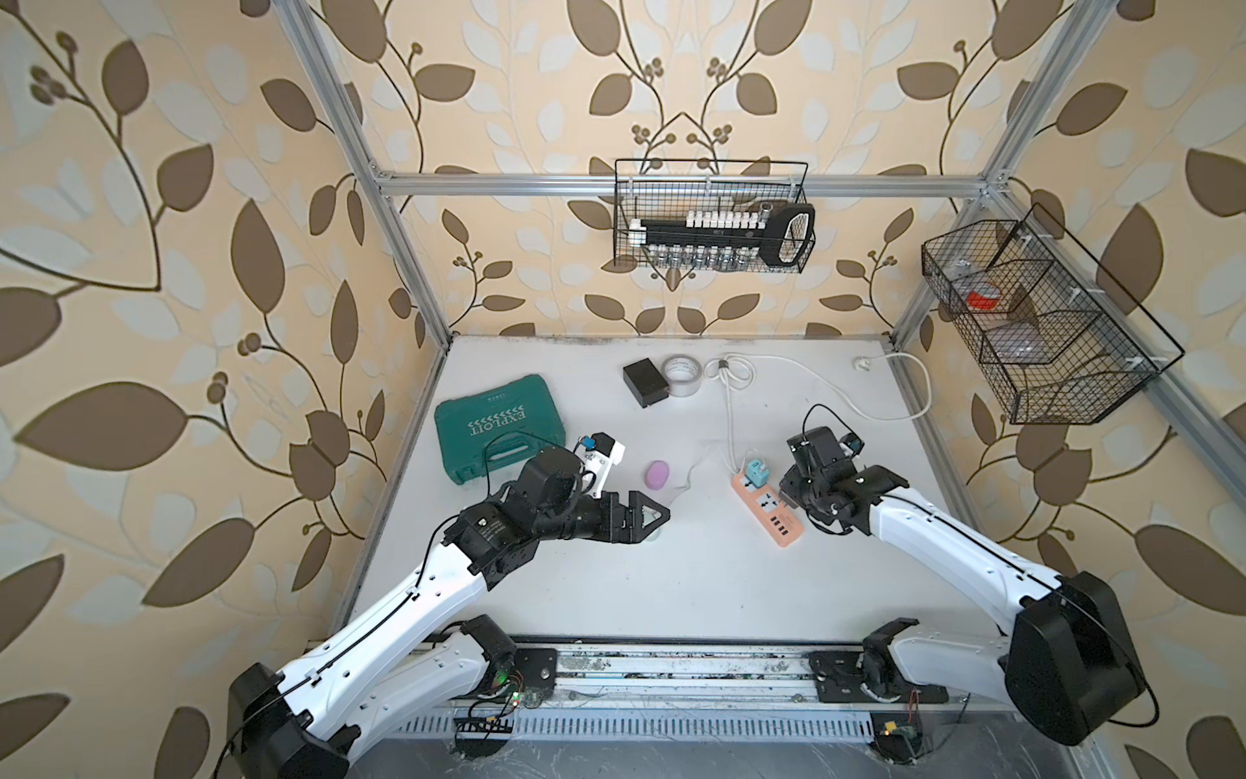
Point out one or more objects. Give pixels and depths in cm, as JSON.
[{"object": "white charging cable", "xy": [712, 457], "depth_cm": 99.8}, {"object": "clear tape roll", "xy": [683, 373], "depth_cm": 114.8}, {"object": "black box", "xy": [649, 386], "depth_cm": 107.9}, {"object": "white power strip cable", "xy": [860, 364], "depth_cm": 114.5}]
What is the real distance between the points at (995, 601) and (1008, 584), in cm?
2.2
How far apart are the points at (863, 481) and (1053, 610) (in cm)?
21.5
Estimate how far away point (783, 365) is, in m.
1.164
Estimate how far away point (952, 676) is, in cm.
55.3
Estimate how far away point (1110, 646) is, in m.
0.415
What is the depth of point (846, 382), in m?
1.134
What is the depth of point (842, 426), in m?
0.749
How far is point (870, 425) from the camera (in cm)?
105.1
